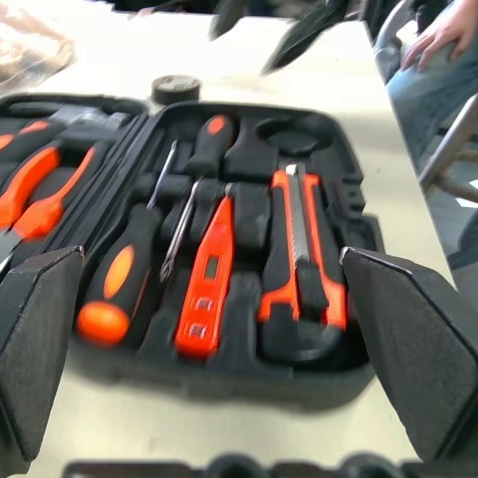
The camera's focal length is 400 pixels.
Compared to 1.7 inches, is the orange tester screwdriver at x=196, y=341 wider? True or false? False.
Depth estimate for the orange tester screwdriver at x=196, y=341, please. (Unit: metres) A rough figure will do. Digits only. 0.16
